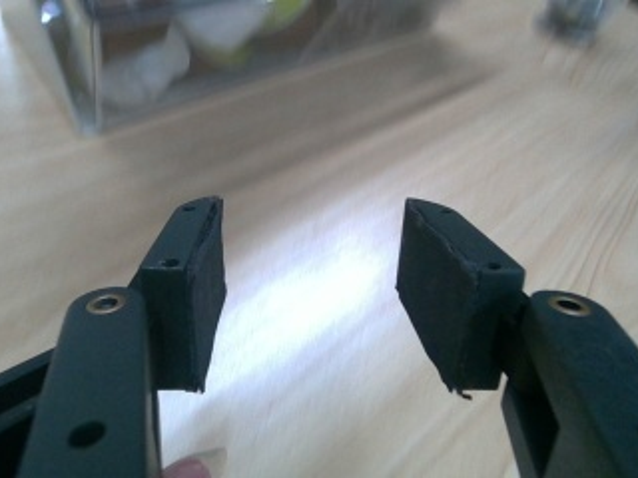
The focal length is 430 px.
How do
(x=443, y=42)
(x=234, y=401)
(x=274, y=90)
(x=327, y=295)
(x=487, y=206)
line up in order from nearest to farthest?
(x=234, y=401) → (x=327, y=295) → (x=487, y=206) → (x=274, y=90) → (x=443, y=42)

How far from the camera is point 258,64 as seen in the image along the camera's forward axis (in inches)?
9.43

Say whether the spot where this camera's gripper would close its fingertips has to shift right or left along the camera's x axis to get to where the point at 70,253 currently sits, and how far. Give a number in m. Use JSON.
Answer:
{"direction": "left", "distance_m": 0.099}

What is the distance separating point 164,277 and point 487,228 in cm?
18.2

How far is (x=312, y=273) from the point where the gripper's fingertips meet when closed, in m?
0.070

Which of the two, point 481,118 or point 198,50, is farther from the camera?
point 481,118

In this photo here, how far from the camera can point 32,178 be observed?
0.180 metres

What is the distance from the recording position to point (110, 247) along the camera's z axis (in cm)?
16.9

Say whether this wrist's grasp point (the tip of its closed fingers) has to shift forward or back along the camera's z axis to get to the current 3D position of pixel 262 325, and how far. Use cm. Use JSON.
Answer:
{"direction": "forward", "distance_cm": 5.1}

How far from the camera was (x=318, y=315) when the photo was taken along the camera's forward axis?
0.557 ft

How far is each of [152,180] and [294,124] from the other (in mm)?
82

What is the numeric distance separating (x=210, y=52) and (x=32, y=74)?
0.102 meters

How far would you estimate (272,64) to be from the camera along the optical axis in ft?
0.815

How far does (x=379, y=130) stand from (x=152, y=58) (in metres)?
0.125

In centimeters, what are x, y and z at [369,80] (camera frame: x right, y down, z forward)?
(3.1, -9.9, 27.2)

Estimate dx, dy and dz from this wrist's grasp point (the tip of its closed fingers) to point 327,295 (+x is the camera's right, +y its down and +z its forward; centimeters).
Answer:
(0.2, 2.1, 6.4)

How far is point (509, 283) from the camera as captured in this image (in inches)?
2.84

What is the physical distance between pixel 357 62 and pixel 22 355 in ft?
0.798

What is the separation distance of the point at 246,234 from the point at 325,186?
0.162ft

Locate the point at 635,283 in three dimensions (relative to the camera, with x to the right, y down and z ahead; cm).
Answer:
(14.7, 2.1, 21.4)

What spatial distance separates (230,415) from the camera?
0.142 meters

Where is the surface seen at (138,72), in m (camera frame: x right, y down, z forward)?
(-0.078, -0.072, 0.182)

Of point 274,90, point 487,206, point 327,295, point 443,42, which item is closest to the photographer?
point 327,295

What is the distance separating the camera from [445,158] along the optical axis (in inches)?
9.49

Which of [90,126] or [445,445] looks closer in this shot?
[445,445]

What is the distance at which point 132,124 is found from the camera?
211mm

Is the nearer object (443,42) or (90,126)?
(90,126)
